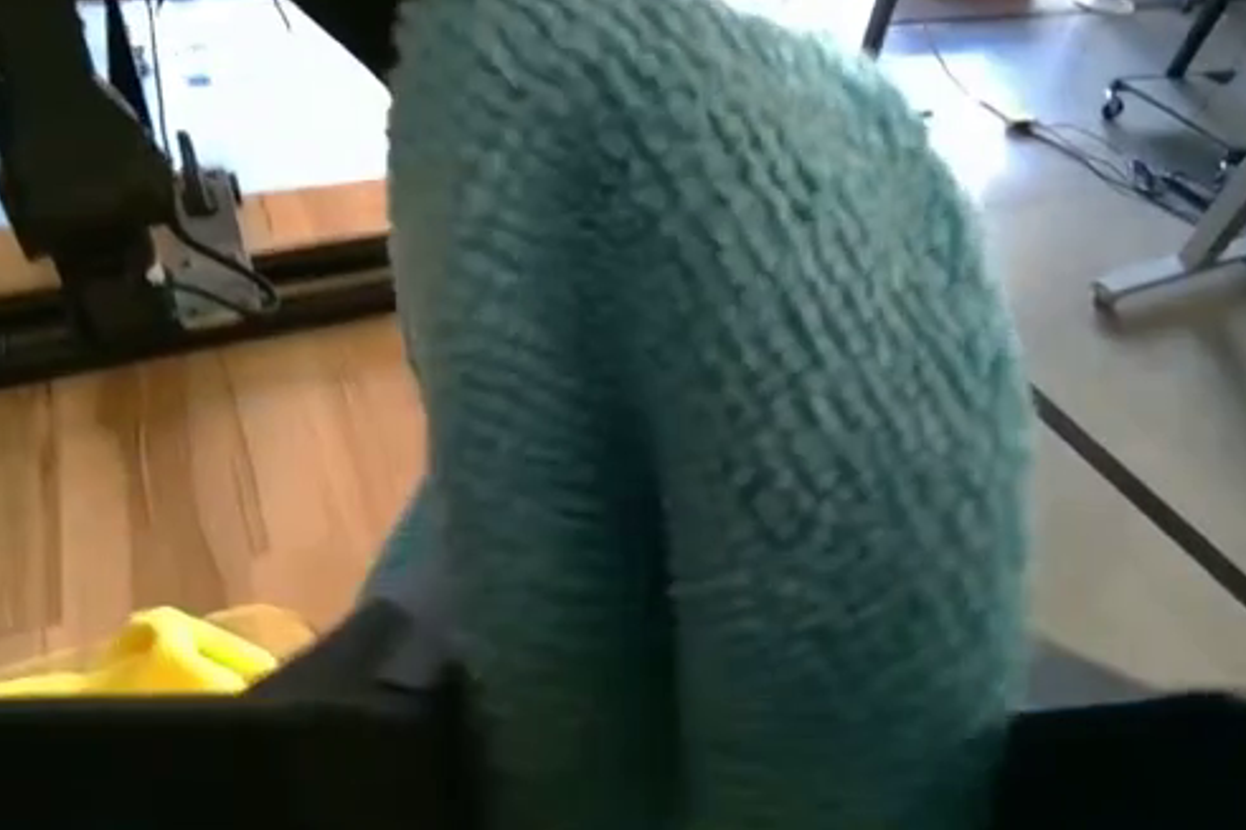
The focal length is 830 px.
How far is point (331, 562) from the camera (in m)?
0.440
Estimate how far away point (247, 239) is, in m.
0.624
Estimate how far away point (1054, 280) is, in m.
2.313
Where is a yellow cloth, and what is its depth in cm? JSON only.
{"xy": [178, 653], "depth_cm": 26.4}
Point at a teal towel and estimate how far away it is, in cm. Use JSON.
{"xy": [719, 508], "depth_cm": 6.0}
